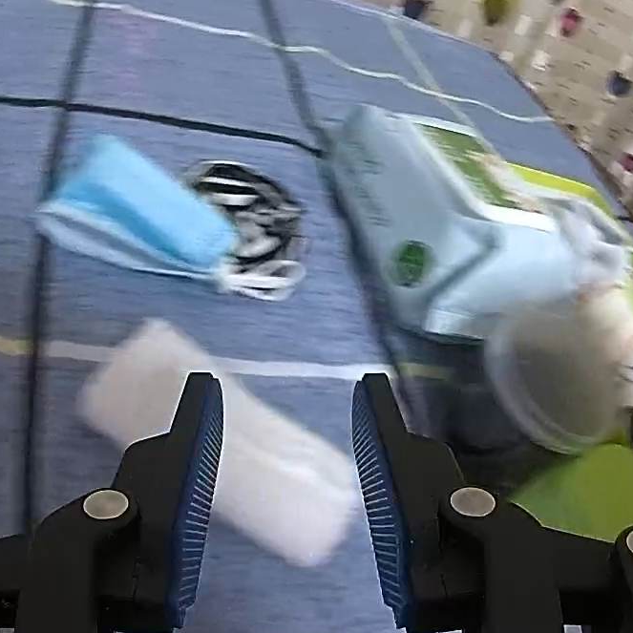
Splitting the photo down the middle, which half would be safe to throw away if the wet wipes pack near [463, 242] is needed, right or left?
left
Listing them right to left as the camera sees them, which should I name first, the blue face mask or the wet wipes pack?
the wet wipes pack
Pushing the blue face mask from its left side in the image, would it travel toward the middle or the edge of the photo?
the middle
